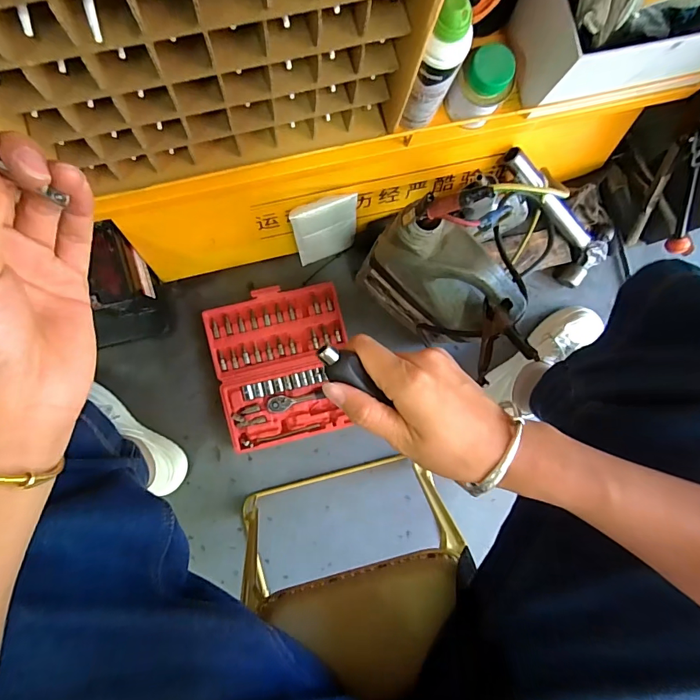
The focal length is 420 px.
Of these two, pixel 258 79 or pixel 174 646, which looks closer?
pixel 174 646

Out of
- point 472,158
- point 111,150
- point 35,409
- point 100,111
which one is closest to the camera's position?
point 35,409

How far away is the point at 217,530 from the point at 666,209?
94.8cm

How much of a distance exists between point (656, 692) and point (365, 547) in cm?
53.2

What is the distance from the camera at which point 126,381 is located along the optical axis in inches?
28.54

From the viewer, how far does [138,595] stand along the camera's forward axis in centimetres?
33.0

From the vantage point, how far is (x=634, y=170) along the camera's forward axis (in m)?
0.759

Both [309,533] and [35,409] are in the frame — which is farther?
[309,533]

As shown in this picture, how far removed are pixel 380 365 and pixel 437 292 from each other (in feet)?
1.095

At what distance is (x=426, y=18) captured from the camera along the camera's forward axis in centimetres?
34.1

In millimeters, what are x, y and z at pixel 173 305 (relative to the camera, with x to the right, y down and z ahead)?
(-311, -76, 729)

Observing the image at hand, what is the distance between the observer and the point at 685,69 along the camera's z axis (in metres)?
0.522

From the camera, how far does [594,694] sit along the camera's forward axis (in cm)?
31.1

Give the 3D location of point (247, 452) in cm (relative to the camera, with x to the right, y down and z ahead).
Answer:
(-18.2, 18.2, 72.8)

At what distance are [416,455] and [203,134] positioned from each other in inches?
15.61

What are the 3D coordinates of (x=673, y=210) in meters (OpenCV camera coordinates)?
(0.529, -0.226, 0.698)

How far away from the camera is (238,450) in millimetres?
723

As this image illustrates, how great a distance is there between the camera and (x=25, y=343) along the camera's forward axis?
0.168 meters

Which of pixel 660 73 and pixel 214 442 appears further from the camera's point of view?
pixel 214 442

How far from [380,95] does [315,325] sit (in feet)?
1.277

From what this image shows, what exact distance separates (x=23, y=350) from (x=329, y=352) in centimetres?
14.3

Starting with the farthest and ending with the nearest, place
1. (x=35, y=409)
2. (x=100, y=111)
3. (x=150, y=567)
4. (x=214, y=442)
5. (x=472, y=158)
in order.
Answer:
1. (x=214, y=442)
2. (x=472, y=158)
3. (x=100, y=111)
4. (x=150, y=567)
5. (x=35, y=409)

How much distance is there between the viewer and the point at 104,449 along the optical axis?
1.713ft
